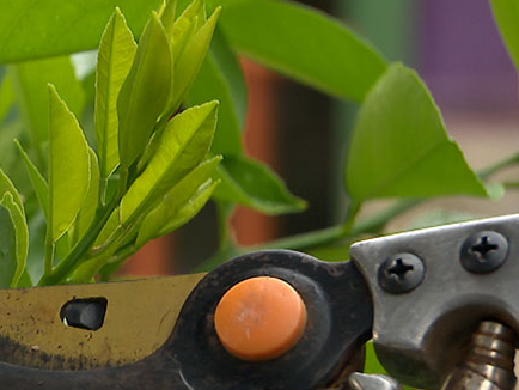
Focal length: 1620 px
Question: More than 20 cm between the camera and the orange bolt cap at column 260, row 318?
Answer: yes

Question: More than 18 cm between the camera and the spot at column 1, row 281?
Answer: yes

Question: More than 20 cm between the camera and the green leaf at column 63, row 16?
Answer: yes

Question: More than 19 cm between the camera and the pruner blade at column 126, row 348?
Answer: yes

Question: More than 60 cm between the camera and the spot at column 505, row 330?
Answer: no

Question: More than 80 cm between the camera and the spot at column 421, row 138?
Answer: no

